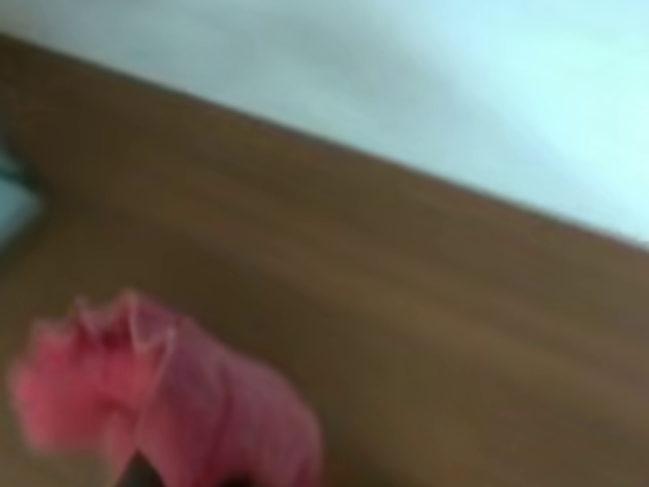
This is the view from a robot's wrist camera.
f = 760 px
As far as I can tell, point 605,293 is 0.637 m from the camera.
Point 36,300 sits 0.661 m from the camera.
From where the picture was taken, point 8,136 is about 0.772 m away.
